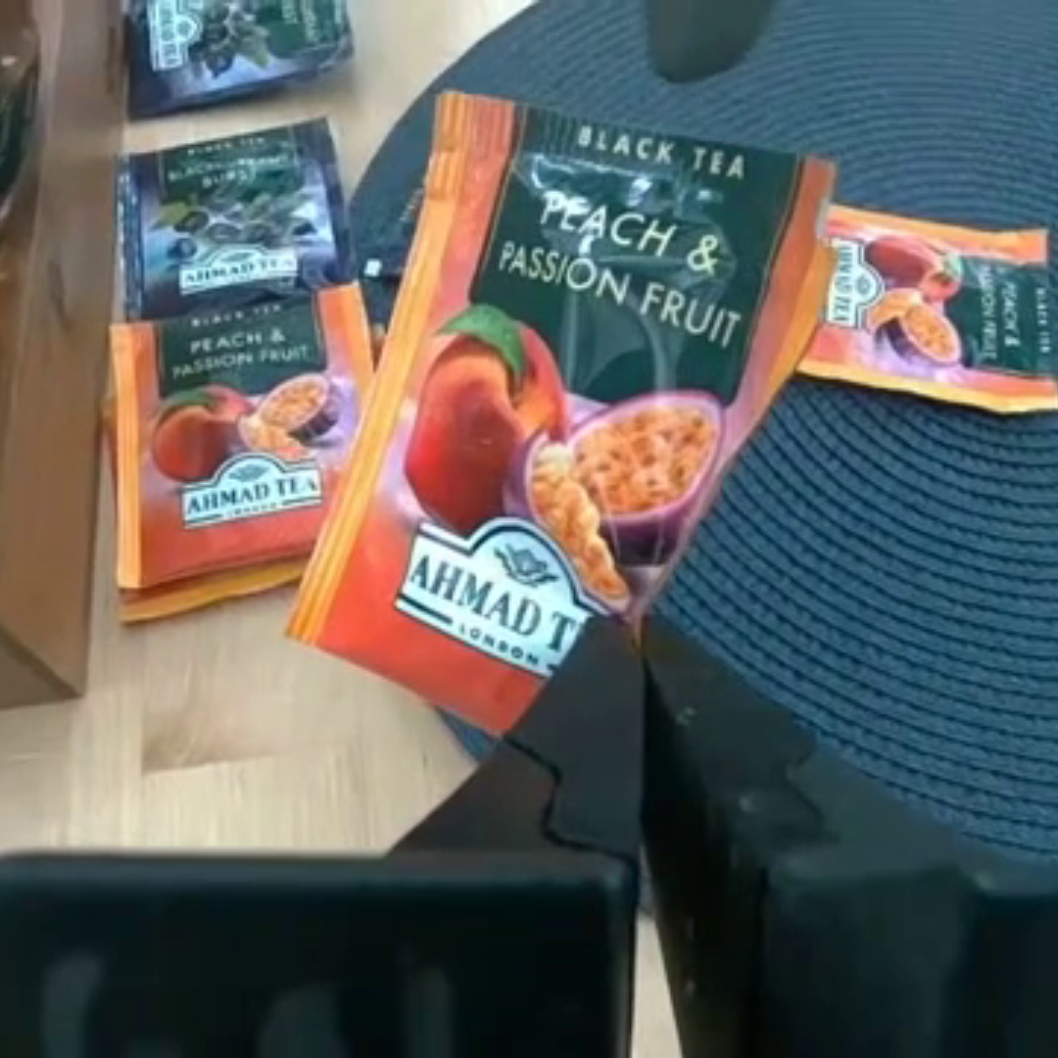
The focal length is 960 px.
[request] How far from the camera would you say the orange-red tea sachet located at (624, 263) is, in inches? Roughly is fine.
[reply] Roughly 4 in
